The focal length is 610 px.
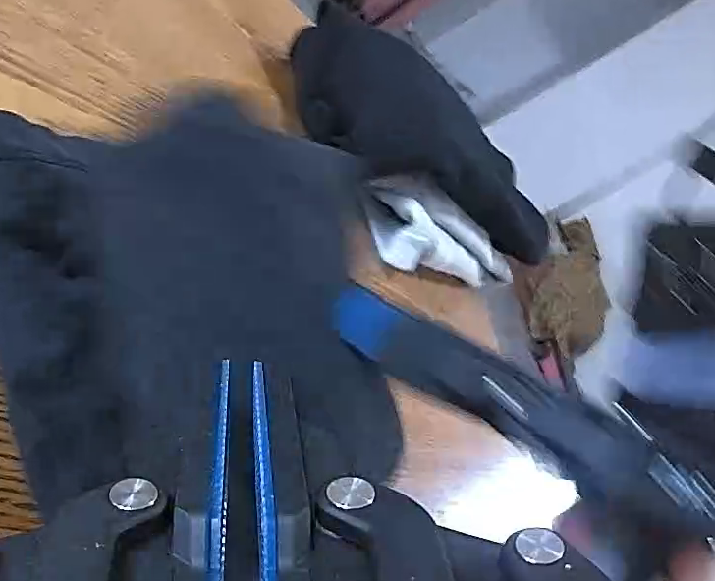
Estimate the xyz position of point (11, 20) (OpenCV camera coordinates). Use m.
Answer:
(-0.158, -0.125, 0.229)

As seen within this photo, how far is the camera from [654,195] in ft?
10.566

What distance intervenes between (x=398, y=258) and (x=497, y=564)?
17.37 inches

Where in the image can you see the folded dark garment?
(178,291)

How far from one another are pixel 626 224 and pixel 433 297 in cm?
311.1

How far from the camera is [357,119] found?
468mm

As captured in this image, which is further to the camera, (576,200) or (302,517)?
(576,200)

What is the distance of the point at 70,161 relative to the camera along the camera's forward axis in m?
0.189

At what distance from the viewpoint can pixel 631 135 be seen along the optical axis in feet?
10.974

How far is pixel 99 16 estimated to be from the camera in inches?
11.65

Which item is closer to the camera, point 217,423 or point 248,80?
point 217,423

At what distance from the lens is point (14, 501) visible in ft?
0.501

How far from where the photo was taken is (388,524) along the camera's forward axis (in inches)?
3.06

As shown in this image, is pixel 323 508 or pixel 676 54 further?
pixel 676 54

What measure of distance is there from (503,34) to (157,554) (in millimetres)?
4114

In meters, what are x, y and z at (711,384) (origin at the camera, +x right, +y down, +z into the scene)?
(0.113, 0.032, 0.168)

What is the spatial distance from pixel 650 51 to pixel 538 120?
0.902 meters

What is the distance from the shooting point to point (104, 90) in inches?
10.75
